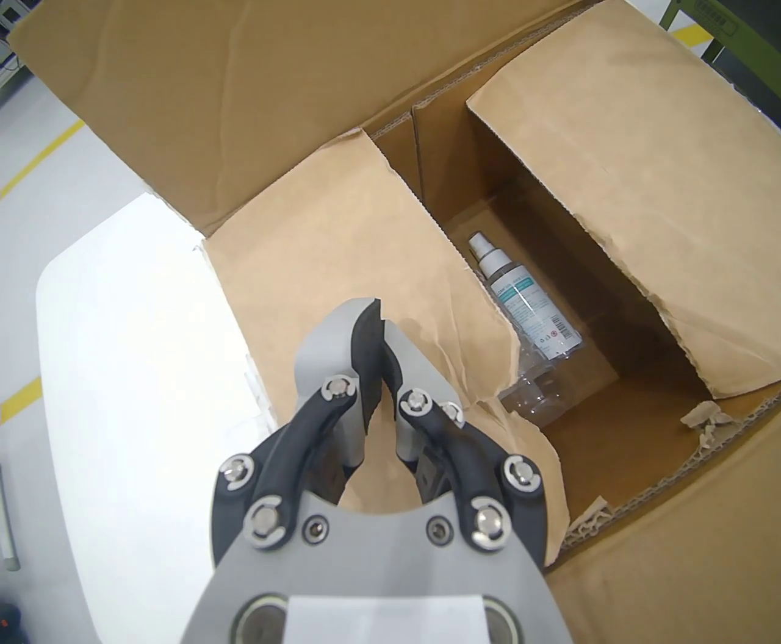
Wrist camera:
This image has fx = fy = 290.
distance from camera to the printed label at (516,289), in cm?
About 25.8 cm from the camera.

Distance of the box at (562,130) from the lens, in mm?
148 mm from the camera.

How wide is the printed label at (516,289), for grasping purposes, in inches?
It measures about 1.4 in.

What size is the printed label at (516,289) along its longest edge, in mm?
I'd say 84 mm.

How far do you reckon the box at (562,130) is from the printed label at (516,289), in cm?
roughly 13.4 cm

